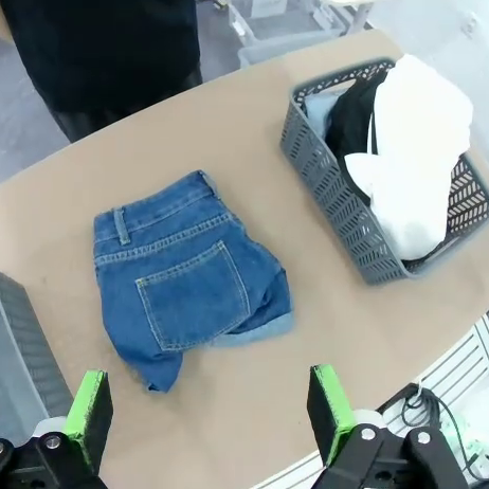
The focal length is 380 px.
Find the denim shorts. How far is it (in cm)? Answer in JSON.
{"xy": [185, 283], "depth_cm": 50.2}
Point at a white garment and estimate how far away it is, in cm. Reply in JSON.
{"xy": [423, 113], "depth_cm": 37.2}
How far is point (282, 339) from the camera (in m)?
0.52
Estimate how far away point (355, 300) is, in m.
0.54
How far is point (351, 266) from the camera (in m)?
0.55
